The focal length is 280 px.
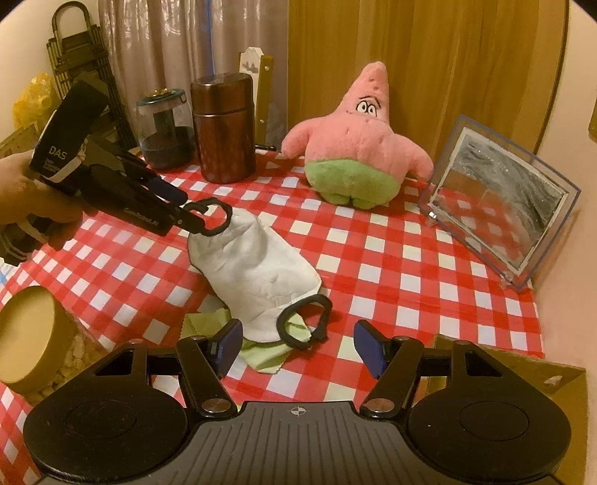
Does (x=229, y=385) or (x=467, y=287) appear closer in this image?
(x=229, y=385)

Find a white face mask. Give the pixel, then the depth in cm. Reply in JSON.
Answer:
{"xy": [258, 276], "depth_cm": 30.7}

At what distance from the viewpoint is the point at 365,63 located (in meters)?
0.39

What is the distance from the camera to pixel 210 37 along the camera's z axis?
3.688ft

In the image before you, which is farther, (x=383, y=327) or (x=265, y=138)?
(x=265, y=138)

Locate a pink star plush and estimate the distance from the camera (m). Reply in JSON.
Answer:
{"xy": [355, 157], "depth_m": 0.367}

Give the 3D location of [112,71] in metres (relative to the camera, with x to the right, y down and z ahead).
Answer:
(-1.414, -1.424, 1.421)

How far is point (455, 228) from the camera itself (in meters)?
0.38

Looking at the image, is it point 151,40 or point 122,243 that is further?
point 151,40

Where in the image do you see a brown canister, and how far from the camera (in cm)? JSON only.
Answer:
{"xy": [224, 131], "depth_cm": 42.7}

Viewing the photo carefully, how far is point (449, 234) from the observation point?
398 mm

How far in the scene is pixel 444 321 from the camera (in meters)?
0.29

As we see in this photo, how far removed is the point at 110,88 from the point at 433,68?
227.9cm

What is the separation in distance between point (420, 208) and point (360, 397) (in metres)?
0.32

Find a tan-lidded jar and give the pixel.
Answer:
[26,336]

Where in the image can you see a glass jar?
(164, 131)

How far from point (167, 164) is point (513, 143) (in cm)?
62.0

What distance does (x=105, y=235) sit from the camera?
392 mm

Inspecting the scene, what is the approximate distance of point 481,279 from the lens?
33.3 centimetres

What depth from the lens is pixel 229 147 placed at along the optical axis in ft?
1.48

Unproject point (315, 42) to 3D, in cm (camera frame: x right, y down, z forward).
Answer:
(3.2, -38.4, 39.0)

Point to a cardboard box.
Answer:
[569,410]

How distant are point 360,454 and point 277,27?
1517 mm
